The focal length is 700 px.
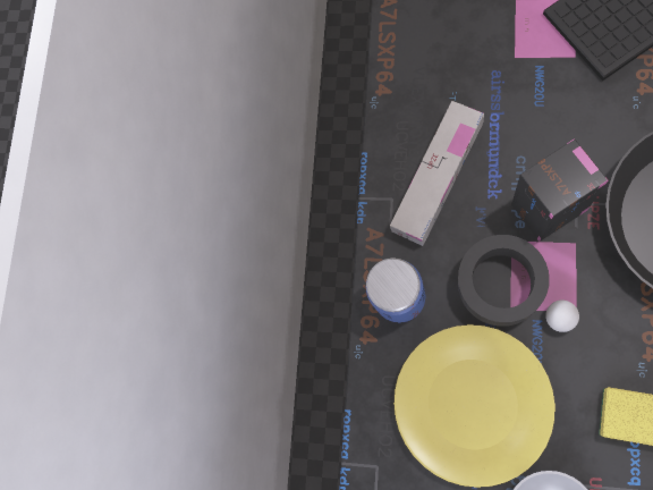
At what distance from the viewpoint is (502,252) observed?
2.977ft

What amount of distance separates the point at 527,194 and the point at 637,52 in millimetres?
287

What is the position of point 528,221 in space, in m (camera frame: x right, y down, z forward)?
(0.262, -0.030, 0.909)

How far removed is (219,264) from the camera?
1144 millimetres

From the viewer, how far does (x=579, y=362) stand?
0.883 m

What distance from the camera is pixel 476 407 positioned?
0.889 meters

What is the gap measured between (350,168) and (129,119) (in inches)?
41.05

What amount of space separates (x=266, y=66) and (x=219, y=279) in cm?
47.0

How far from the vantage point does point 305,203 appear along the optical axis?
1.760 metres

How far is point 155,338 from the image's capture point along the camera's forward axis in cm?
91.4

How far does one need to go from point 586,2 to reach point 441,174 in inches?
12.58

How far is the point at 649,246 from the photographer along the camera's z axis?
35.19 inches

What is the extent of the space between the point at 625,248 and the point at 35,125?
2.273ft

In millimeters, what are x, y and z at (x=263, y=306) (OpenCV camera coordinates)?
(-126, 124, 1414)

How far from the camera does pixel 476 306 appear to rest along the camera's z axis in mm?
873

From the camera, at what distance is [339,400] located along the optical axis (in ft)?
5.570

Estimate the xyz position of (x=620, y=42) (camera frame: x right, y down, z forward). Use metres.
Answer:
(0.399, -0.274, 0.947)
